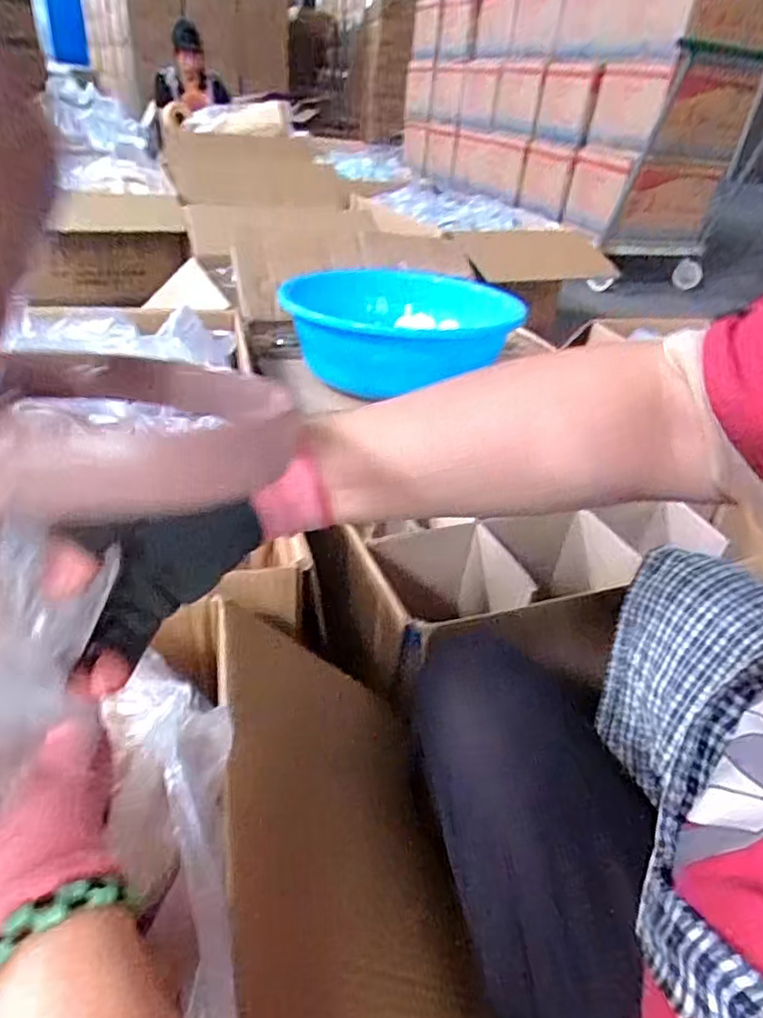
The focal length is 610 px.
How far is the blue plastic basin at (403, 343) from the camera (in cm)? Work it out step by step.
Edge pixels: (293, 326), (527, 317)
True size ≈ 38.5 cm
Apparent size = √((527 - 293)² + (326 - 317)²) = 234 px
Distance = focal length · true size / apparent size = 610 · 38.5 / 234 = 100.4 cm
